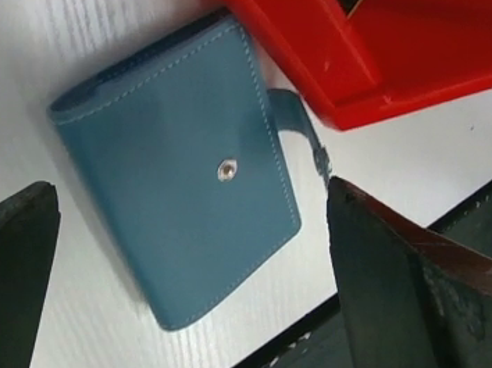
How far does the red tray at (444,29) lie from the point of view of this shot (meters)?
roughly 0.193 m
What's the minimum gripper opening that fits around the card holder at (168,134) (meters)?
roughly 0.087 m
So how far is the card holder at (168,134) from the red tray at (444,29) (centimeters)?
roughly 10.5 cm
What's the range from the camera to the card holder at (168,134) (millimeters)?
roughly 182 mm
